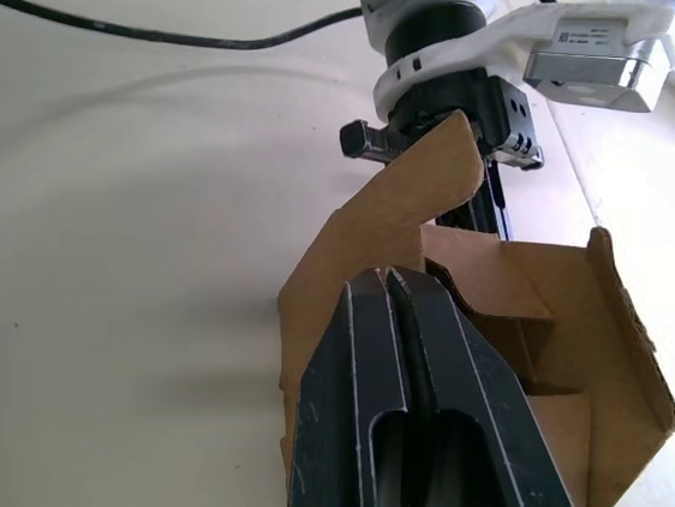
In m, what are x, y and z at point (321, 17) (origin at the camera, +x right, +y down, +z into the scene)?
(-0.009, -0.131, 0.263)

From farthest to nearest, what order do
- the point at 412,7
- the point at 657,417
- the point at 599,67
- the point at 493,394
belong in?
1. the point at 412,7
2. the point at 599,67
3. the point at 657,417
4. the point at 493,394

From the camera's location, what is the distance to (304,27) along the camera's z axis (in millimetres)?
257

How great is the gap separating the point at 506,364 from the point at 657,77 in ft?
0.438

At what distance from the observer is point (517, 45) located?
16.2 cm

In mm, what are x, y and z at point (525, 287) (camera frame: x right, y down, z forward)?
(50, 9, 124)

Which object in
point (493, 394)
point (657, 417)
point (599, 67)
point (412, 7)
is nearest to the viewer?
point (493, 394)

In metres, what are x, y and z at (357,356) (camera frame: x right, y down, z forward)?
(0.003, 0.014, 0.066)

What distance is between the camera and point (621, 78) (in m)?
0.146

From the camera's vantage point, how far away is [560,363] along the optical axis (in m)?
0.124

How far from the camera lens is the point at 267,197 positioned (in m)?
0.205

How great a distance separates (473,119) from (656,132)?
26.3 centimetres

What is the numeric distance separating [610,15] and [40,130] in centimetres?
20.4

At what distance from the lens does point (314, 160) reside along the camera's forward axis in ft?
0.733

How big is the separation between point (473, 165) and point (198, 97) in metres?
0.155

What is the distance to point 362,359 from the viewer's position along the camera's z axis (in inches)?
2.57

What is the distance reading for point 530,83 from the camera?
6.68 inches

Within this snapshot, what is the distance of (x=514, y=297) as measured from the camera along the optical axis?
4.74 inches

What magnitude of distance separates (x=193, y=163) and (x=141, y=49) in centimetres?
6.3

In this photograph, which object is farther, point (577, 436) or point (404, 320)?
point (577, 436)

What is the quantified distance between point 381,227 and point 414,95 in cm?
9.2

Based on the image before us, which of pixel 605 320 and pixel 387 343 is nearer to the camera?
pixel 387 343

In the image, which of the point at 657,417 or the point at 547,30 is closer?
the point at 657,417
